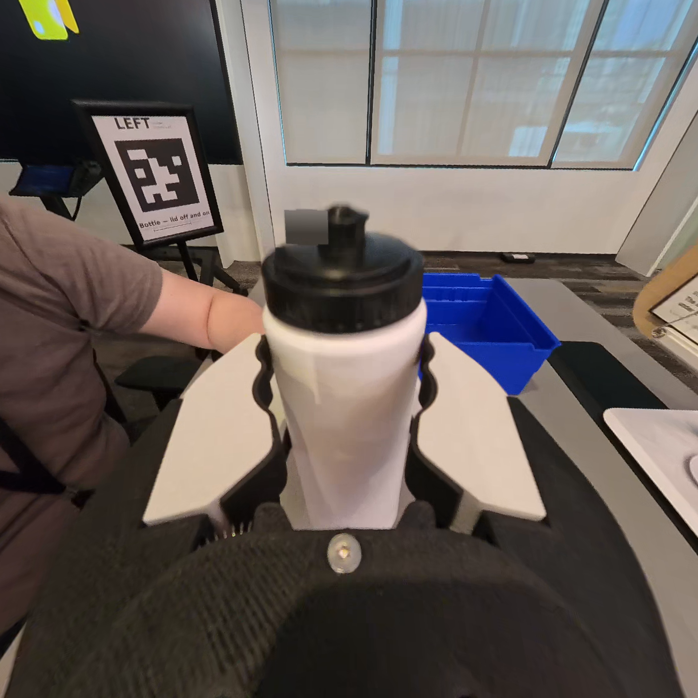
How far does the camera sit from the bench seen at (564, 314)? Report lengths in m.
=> around 0.610 m
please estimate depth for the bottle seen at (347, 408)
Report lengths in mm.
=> around 118 mm
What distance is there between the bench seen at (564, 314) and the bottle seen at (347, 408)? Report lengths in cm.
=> around 67.3 cm
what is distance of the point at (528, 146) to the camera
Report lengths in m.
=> around 2.446 m
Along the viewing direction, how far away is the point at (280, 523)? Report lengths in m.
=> around 0.058 m
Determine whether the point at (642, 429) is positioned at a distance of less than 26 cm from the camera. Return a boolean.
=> false
